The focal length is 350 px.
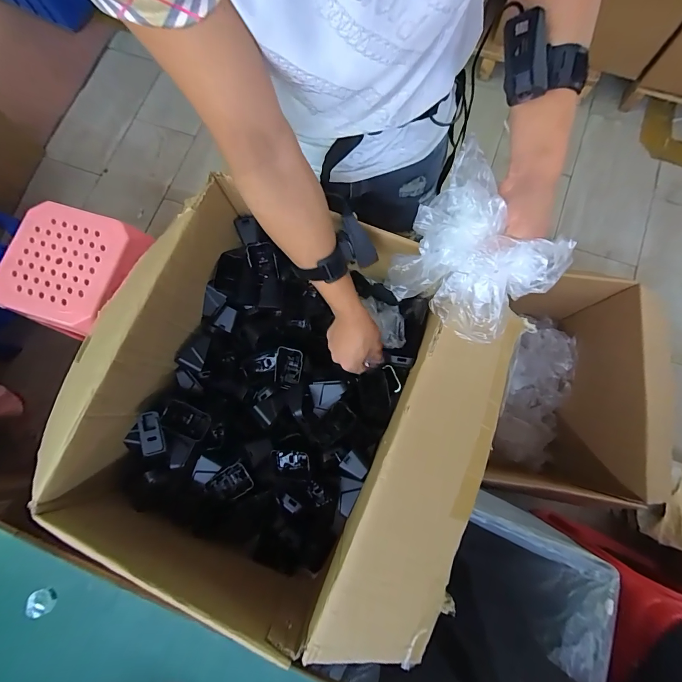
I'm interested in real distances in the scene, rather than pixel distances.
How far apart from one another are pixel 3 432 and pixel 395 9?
5.351 ft

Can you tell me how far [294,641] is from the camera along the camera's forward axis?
0.390 meters

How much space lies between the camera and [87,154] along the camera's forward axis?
146.0 cm

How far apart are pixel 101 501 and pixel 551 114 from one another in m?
0.726

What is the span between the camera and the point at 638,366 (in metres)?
0.807

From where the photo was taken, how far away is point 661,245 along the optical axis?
4.167ft

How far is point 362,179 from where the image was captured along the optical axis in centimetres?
51.6

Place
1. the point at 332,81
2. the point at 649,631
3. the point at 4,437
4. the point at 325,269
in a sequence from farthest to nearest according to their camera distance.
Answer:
the point at 4,437, the point at 649,631, the point at 325,269, the point at 332,81

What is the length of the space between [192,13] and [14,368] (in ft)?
4.868

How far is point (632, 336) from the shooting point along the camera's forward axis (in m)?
0.835

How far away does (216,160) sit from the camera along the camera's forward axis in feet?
4.718

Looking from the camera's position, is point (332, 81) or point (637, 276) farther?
point (637, 276)

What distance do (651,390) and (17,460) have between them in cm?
188.5

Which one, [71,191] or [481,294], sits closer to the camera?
[481,294]

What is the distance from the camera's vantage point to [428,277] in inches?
15.19

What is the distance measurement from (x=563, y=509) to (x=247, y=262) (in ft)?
3.893

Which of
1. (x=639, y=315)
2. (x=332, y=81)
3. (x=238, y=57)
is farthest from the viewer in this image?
(x=639, y=315)

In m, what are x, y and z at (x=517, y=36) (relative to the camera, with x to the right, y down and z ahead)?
(0.161, -0.277, 0.319)

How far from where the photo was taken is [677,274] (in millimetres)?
1220

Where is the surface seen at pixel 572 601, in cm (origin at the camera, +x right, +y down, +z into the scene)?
(38.6, 43.5, 58.5)

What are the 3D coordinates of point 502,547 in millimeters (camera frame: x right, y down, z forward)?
(351, 448, 763)

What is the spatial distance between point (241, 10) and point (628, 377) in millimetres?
999

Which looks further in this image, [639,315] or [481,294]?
[639,315]
